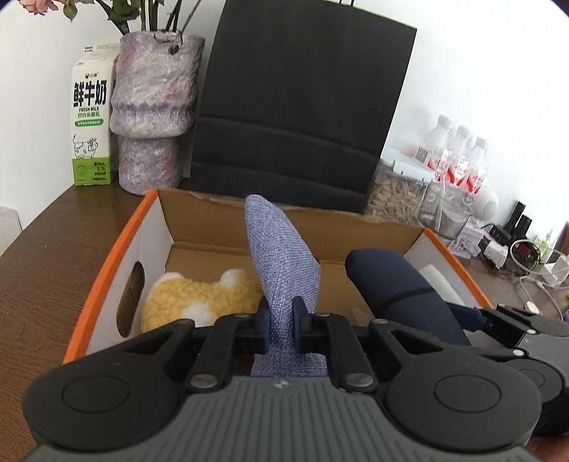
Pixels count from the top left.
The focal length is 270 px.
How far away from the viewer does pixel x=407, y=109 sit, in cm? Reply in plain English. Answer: About 41.5cm from the camera.
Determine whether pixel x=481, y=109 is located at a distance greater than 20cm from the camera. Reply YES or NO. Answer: YES
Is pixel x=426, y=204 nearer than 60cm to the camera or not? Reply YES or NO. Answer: YES
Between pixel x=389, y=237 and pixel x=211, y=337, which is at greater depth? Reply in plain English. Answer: My answer is pixel x=389, y=237.
